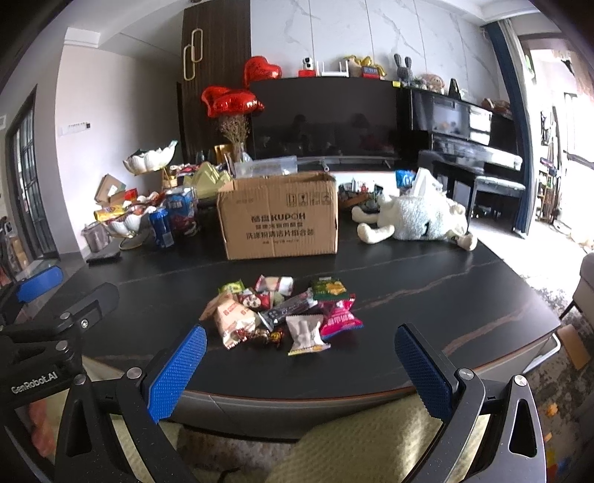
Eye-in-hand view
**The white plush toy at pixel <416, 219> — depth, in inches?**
That's 19.0 inches.

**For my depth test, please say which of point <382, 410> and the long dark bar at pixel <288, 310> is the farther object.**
I think the long dark bar at pixel <288, 310>.

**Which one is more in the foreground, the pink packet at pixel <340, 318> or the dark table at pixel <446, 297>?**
The pink packet is closer.

